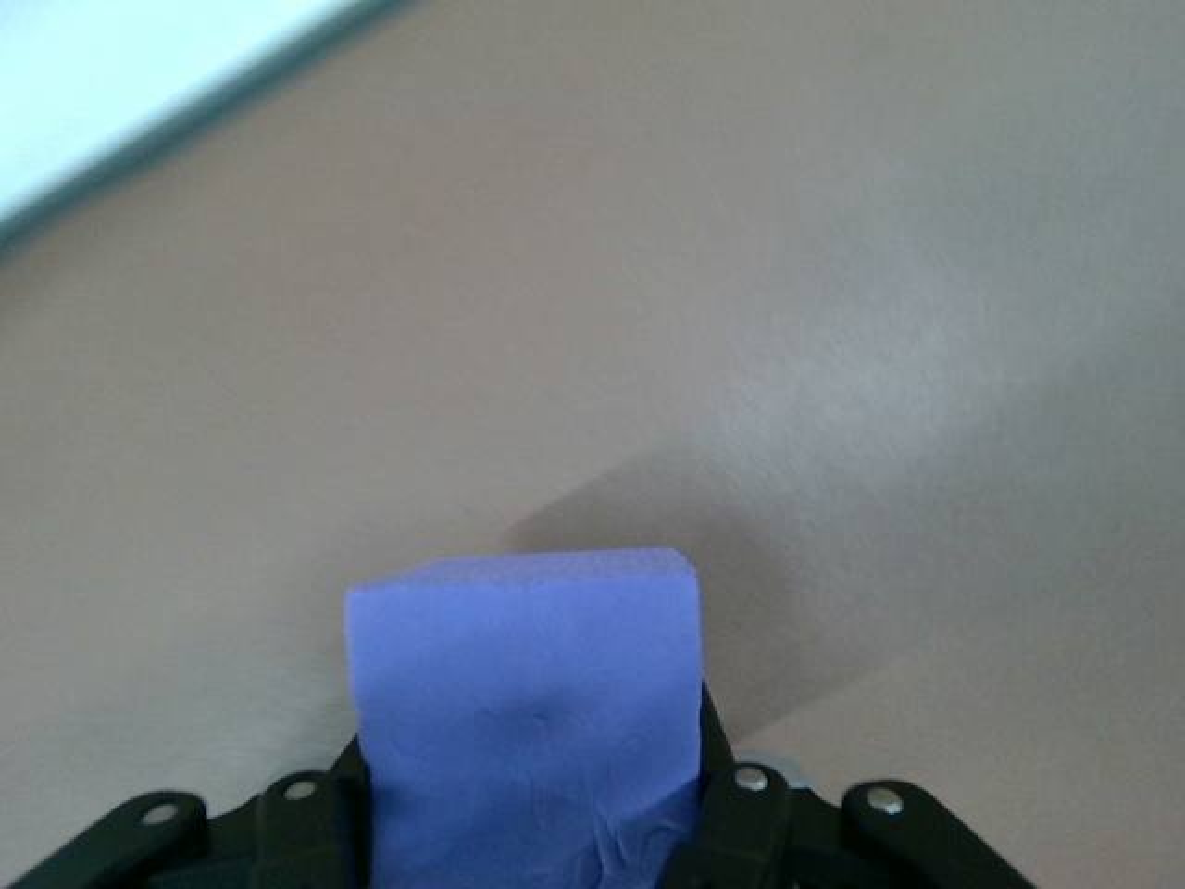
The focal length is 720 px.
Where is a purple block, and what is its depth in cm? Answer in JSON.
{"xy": [524, 684], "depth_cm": 11.7}
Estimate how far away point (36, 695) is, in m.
0.22
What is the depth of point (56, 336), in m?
0.23
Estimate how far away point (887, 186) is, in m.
0.20
